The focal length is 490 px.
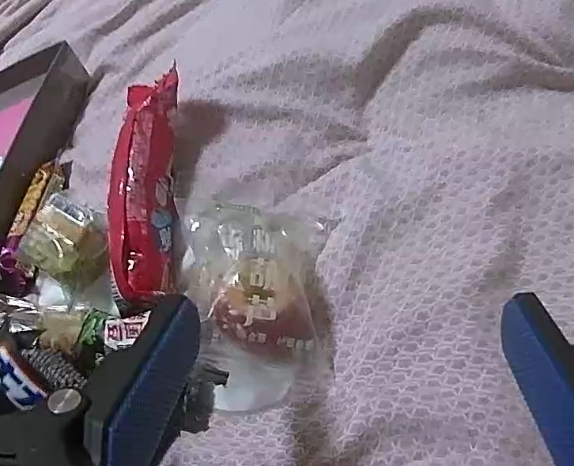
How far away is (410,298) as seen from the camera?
0.502 ft

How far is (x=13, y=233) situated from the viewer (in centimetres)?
22.7

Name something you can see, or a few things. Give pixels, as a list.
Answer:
- clear-wrapped sweet (257, 291)

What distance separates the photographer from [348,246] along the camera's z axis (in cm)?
17.2

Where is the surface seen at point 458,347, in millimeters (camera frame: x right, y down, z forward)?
(51, 36, 139)

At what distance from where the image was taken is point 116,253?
0.593 feet

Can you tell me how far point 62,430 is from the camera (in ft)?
0.241

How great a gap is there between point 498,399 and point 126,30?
1.139 feet

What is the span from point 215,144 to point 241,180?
0.083 ft

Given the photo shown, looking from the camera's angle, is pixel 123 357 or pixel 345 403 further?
pixel 345 403

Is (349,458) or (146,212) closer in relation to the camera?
(349,458)

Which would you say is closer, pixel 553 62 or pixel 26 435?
pixel 26 435

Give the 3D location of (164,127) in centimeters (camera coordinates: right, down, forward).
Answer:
(-5.4, -4.4, 20.3)

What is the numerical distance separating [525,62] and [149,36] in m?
0.257

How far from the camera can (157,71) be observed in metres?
0.290

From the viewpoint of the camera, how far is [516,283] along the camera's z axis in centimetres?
14.3

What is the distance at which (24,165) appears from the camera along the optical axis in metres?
0.254

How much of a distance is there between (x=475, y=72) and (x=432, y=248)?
89 millimetres
